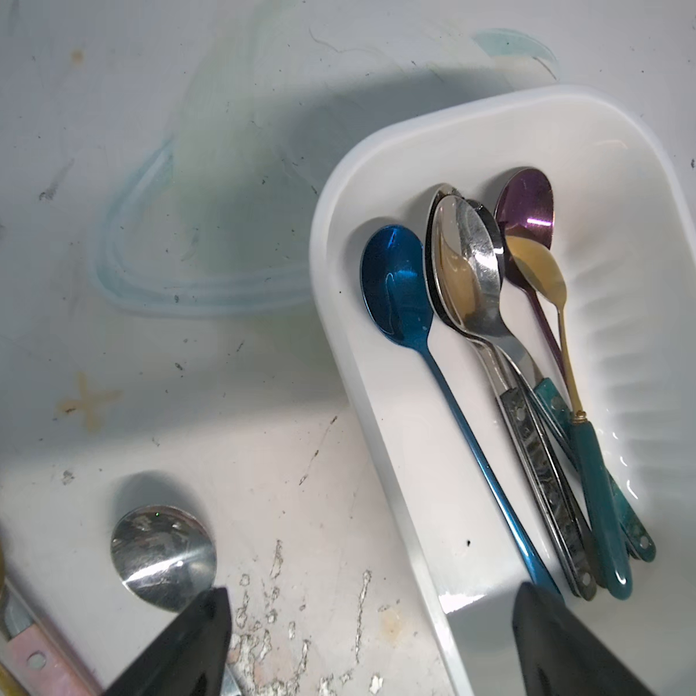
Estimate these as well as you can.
How far does the hand have to reach forward to get level with the silver spoon at x=161, y=547?
~4.3 cm
how far left or right do the fingers have to go to be in line with the blue spoon at x=393, y=283
0.9 cm right
Please tell me the depth of the blue spoon at x=393, y=283 as seen from the camera.
~17.6 cm
